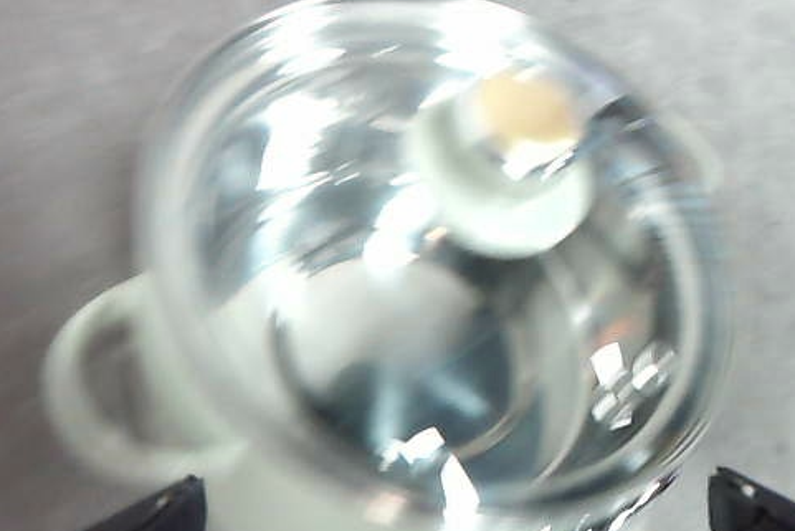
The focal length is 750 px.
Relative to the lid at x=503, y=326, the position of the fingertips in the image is lower.
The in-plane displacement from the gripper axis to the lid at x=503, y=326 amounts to 0.03 m to the right and 0.07 m down.
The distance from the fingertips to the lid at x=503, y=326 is 0.29 m.
